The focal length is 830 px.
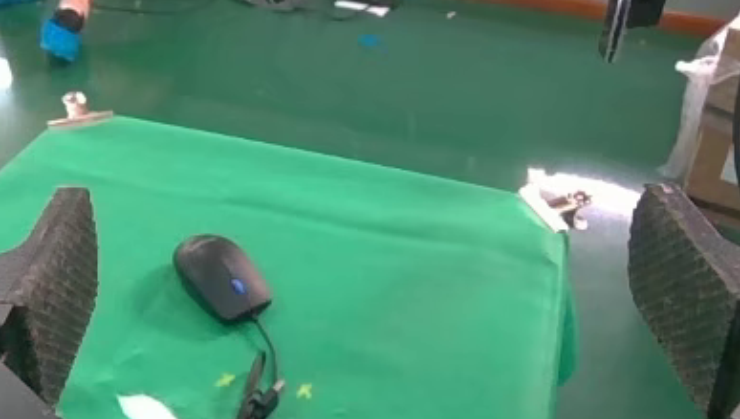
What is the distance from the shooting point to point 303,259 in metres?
0.770

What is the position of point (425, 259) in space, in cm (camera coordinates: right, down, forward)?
(5.0, 4.5, 78.5)

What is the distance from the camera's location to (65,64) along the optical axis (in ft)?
8.548

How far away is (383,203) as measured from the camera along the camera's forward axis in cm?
84.9

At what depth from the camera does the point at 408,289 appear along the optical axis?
0.751m

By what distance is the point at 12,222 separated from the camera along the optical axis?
0.772 metres

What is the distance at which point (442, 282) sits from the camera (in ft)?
2.496

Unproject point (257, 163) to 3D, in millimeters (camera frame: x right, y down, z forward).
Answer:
(-123, -50, 891)

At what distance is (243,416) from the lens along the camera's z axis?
2.020 feet

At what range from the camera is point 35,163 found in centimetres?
85.7

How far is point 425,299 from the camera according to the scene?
740mm
